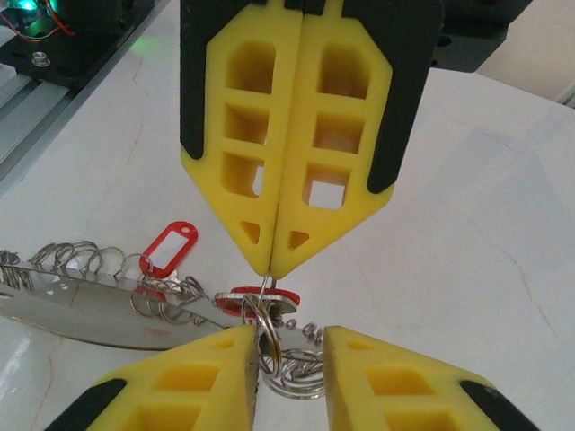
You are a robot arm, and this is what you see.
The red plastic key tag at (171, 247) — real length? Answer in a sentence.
From one end to the other, the red plastic key tag at (171, 247) is roughly 46 mm.
